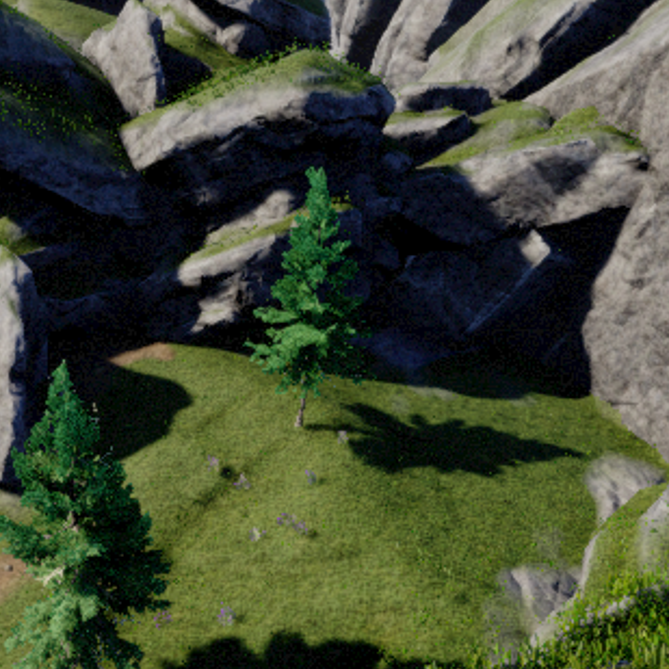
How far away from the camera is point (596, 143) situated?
3274cm

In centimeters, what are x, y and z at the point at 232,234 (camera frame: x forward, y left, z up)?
(3344, 459, 447)

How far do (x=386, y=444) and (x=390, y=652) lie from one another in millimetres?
10071

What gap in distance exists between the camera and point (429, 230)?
36.0 meters

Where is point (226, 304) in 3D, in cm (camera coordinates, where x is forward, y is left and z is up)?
(3353, 496, 127)

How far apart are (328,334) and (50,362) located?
14923 mm

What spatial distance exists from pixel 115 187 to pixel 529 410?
22153 millimetres

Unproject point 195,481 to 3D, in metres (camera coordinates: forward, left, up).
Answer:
(27.87, 5.46, -6.01)

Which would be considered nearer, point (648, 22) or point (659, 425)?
point (659, 425)

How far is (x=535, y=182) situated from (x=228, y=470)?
20.0 m

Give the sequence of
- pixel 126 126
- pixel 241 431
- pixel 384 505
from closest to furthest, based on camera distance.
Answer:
1. pixel 384 505
2. pixel 241 431
3. pixel 126 126

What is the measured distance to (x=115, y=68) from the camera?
36340 millimetres

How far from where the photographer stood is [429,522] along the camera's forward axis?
24887 mm

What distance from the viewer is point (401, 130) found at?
37321 mm

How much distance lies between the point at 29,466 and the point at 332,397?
17059mm

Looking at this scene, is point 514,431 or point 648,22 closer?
point 514,431

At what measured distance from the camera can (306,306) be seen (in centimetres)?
2609

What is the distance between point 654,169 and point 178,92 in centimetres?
2299

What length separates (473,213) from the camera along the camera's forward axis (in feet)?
115

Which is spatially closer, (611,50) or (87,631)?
(87,631)

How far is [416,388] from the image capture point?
34252 millimetres

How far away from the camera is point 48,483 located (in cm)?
1652

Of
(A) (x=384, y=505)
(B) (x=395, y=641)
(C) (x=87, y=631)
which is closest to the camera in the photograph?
(C) (x=87, y=631)
